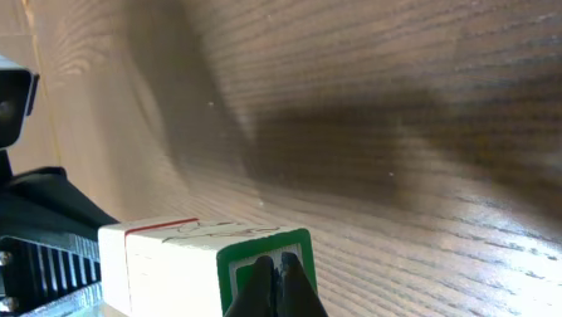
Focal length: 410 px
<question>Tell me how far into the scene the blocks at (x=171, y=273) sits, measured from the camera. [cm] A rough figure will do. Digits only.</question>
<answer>12</answer>
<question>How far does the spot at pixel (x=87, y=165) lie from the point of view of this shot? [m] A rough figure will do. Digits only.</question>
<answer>0.58</answer>
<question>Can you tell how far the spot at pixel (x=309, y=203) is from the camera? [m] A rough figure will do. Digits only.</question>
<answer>0.16</answer>
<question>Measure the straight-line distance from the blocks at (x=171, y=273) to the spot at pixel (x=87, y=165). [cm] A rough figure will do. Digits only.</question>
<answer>53</answer>
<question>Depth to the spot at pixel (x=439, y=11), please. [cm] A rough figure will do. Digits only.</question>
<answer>10</answer>
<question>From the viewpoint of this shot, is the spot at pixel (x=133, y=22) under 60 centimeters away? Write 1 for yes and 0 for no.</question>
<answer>1</answer>
